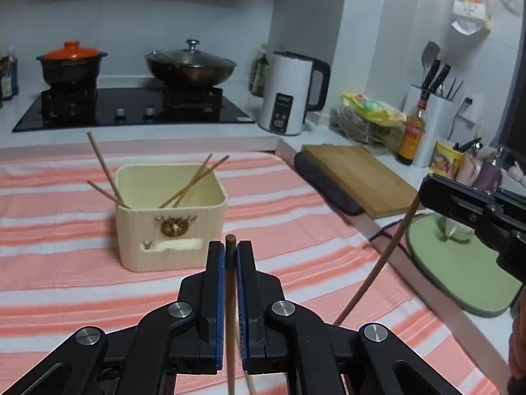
Please identify which of the cream utensil box at (156, 238) and the chopstick at (188, 188) is nearest the camera.
(A) the chopstick
(B) the cream utensil box
Answer: (B)
Before I do anything, I need to know how wide the cream utensil box at (156, 238) is.
(A) 9 centimetres
(B) 15 centimetres
Answer: (B)
What's the camera's distance to the pot at (70, 64)?
(A) 36 centimetres
(B) 78 centimetres
(C) 24 centimetres
(D) 53 centimetres
Answer: (B)
